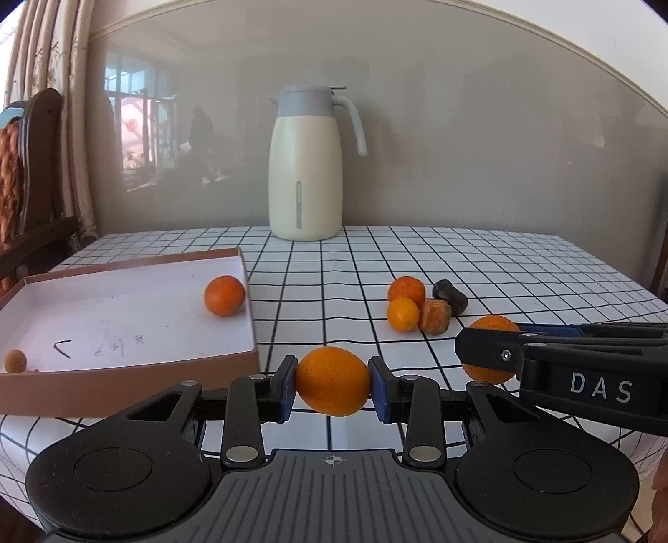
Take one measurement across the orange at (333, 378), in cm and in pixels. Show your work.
Physical size ~ 3.0 cm
Edge pixels: (322, 413), (344, 349)
Apparent size = sqrt((344 - 322)**2 + (413 - 349)**2) = 68 px
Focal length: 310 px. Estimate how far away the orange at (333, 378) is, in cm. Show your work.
Distance = focal length * physical size / apparent size = 310 * 3.0 / 68 = 13.7 cm
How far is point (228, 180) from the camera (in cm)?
60.8
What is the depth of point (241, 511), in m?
0.04
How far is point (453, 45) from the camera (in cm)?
48.9
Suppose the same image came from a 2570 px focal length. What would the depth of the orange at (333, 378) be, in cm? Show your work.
Distance = focal length * physical size / apparent size = 2570 * 3.0 / 68 = 113.4 cm
